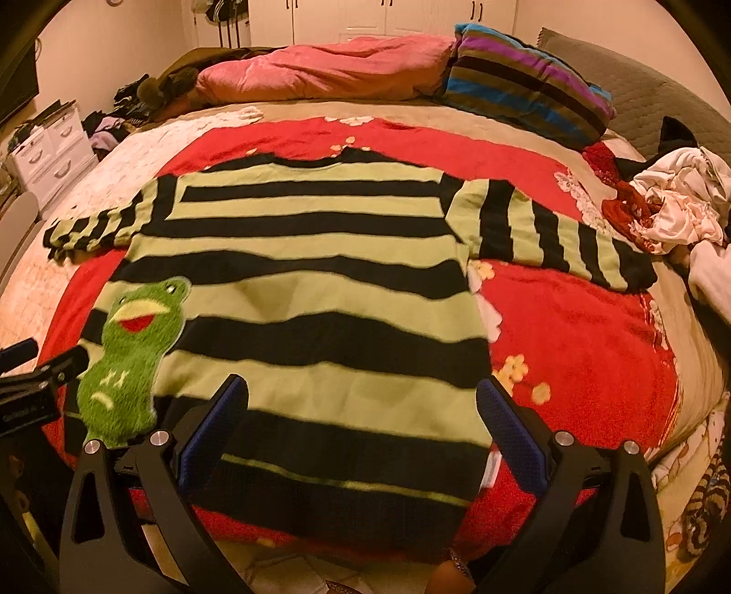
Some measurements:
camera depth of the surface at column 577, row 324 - 23.5 cm
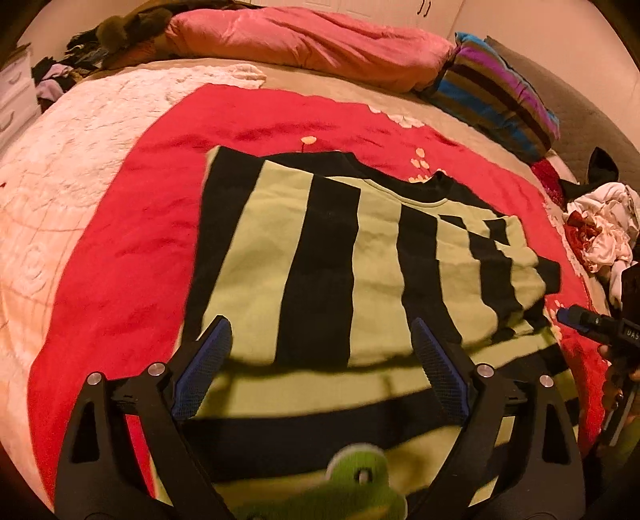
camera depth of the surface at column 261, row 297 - 13.5 cm
